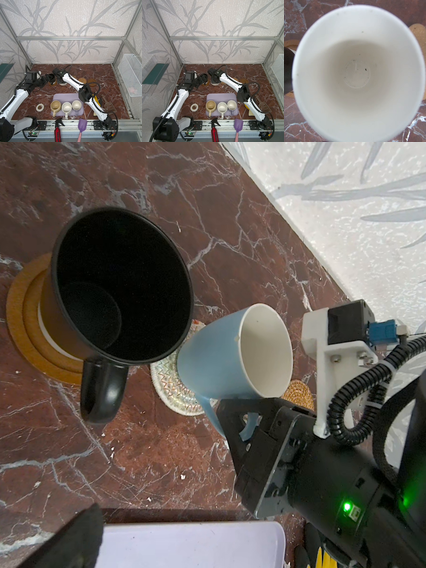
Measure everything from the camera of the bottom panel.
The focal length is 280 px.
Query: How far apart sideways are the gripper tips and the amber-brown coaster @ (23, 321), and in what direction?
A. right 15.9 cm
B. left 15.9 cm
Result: B.
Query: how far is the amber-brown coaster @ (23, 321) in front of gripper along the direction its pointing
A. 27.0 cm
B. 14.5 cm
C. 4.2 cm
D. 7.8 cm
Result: B.
